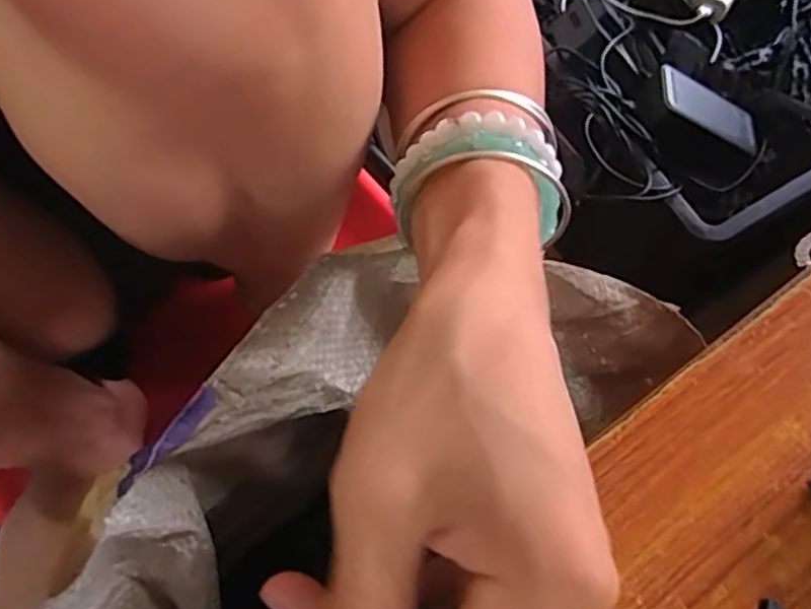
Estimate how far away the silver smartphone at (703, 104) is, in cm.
63.9
